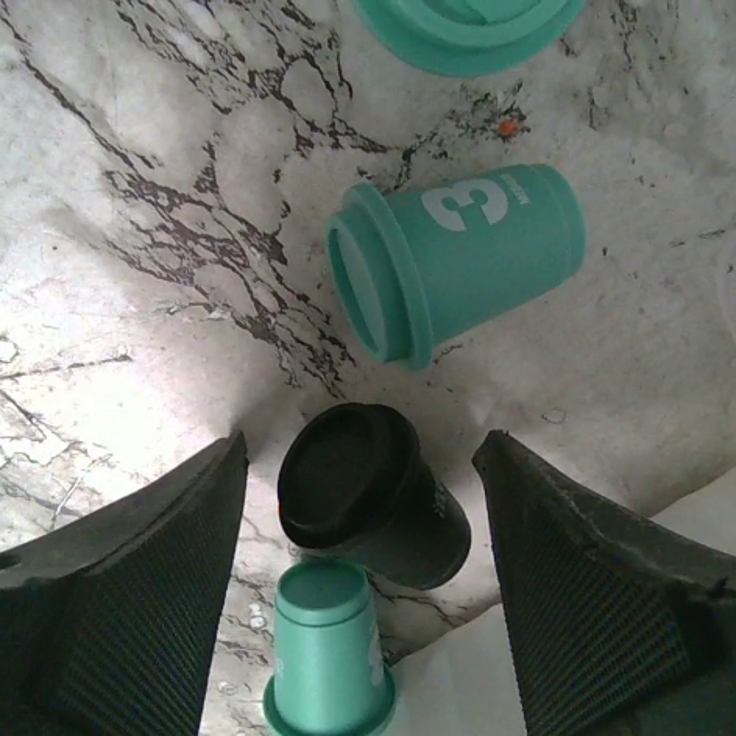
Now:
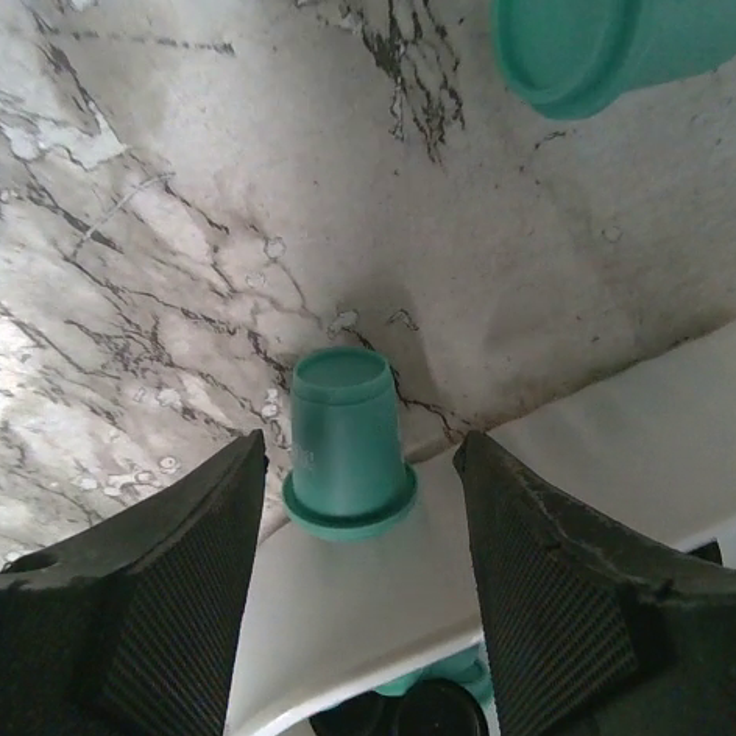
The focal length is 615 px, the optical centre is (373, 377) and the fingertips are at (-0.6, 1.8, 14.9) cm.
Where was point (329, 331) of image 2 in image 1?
[290, 550]
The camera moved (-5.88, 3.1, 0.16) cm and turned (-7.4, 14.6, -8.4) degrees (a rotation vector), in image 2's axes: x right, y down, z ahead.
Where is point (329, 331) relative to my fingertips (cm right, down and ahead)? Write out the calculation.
In image 1: (290, 550)
Lens distortion: small
With the camera's turn undone = (290, 550) rotated by (7.4, -14.6, 8.4) degrees = (105, 450)
Parallax in x = 105 - 329 = -224 px
Pixels from centre = 105 - 373 = -268 px
Depth = (focal length * move right - pixels from centre * move ahead) / parallax = (615 * (-5.88) - (-268) * 0.16) / (-224) = (-3616.2 - (-42.88)) / (-224) = -3573.32 / (-224) = 16.0 cm
Right of the camera = (x - centre x) * depth / focal length = (329 - 373) * 16.0 / 615 = -1.1 cm
Down from the camera = (y - centre y) * depth / focal length = (331 - 377) * 16.0 / 615 = -1.2 cm
From the fingertips = (right, down, depth) - fingertips = (-1.1, -1.2, 16.0) - (-0.6, 1.8, 14.9) = (-0.5, -3.0, 1.1) cm
Would closing now pinch that exact spot? no
